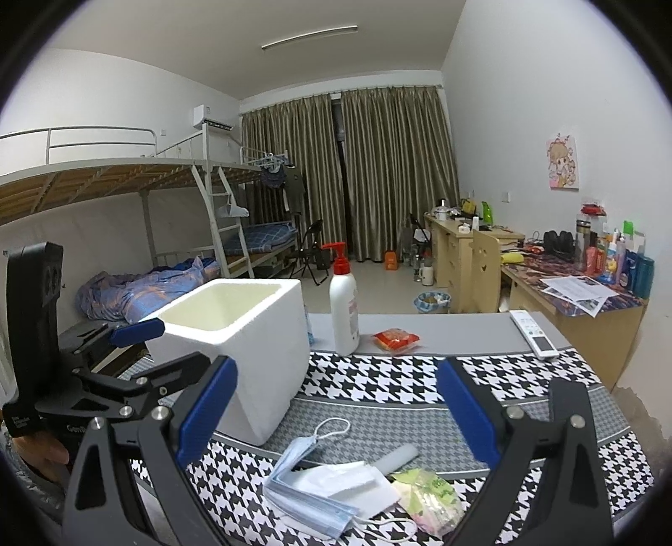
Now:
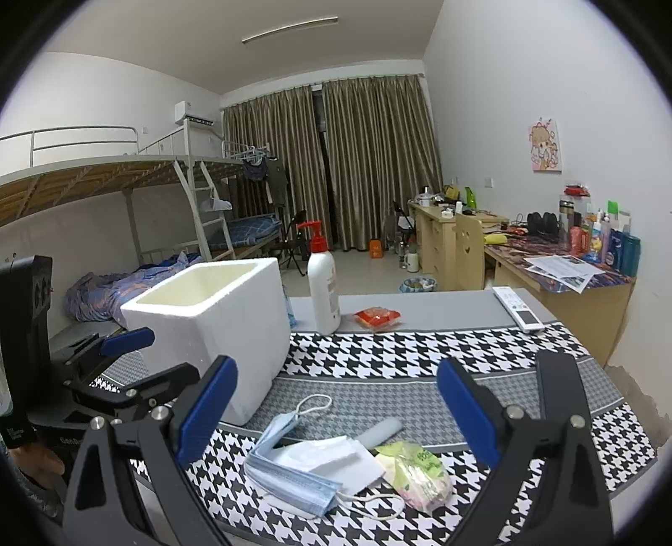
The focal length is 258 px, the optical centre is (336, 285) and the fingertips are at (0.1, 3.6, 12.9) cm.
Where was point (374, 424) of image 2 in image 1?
[390, 450]
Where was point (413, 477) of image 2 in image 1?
[427, 504]
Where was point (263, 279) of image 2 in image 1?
[286, 303]
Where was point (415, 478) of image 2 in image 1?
[429, 504]
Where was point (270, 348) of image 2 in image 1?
[289, 369]
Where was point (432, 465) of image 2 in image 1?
[445, 492]
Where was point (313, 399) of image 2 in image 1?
[331, 422]
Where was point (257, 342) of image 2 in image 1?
[277, 365]
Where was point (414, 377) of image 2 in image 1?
[431, 404]
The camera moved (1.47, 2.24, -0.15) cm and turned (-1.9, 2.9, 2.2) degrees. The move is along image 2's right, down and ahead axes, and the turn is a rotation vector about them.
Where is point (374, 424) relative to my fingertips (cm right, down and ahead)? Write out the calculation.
Match in image 1: (390, 450)
Lens distortion: too large to triangulate
Depth ≈ 26.5 cm
Right of the camera ≈ 4.3 cm
Down from the camera ≈ 16.0 cm
From the fingertips = (right, down, depth) − fingertips = (4.3, 16.0, 26.5) − (0.1, 3.6, 12.9) = (4.2, 12.4, 13.6) cm
Would closing now pinch that exact spot? no
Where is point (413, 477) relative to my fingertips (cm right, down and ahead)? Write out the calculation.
Match in image 1: (427, 504)
Lens distortion: too large to triangulate
Depth ≈ 17.1 cm
Right of the camera ≈ 6.7 cm
Down from the camera ≈ 16.6 cm
From the fingertips = (right, down, depth) − fingertips = (6.7, 16.6, 17.1) − (0.1, 3.6, 12.9) = (6.6, 13.0, 4.2) cm
Would closing now pinch that exact spot? no
